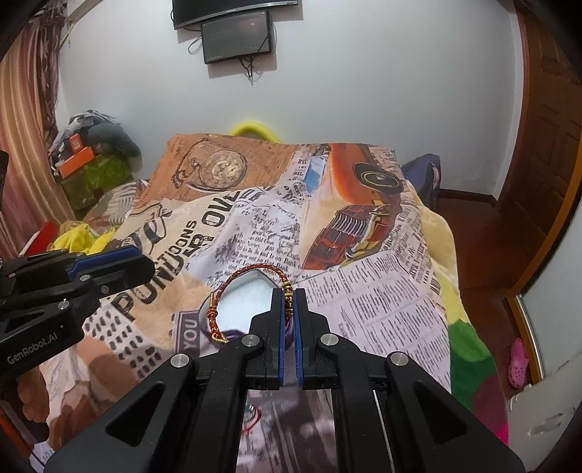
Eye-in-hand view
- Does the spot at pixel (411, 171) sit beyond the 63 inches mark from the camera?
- no
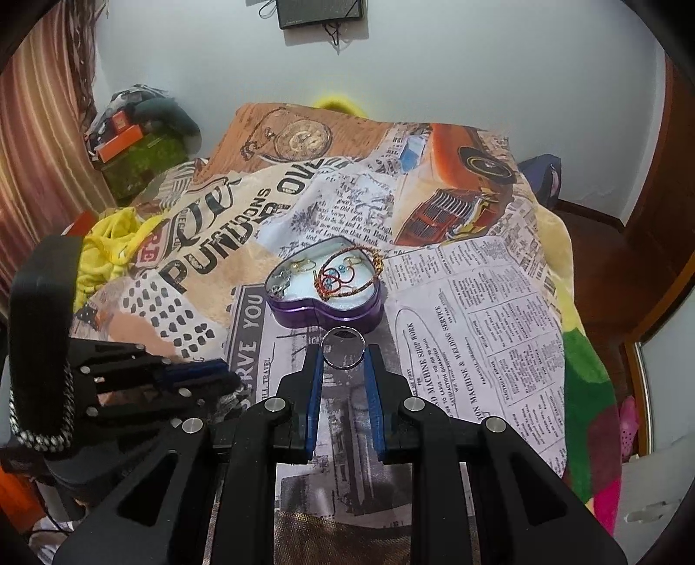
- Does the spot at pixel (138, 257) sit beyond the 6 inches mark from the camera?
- yes
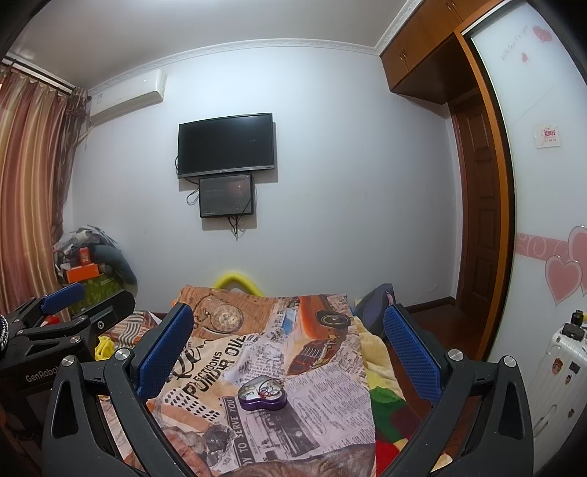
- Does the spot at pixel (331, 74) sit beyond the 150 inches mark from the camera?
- no
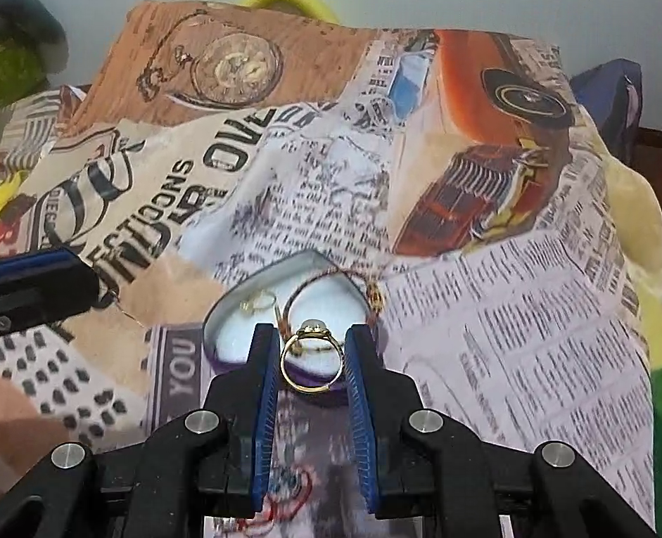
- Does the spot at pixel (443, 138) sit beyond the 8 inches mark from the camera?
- yes
